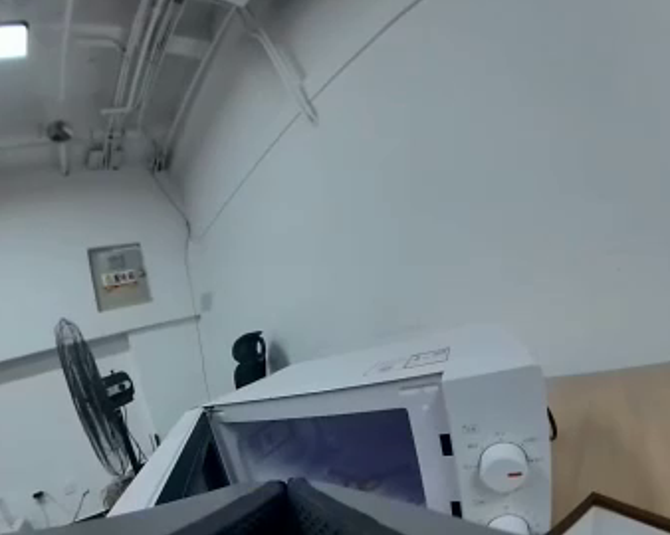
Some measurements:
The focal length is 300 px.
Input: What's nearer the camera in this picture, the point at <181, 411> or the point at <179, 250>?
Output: the point at <181, 411>
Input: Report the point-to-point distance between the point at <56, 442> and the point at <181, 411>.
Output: approximately 1.14 m
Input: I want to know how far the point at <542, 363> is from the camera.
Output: approximately 0.93 m
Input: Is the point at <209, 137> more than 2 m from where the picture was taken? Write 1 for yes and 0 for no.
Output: 1
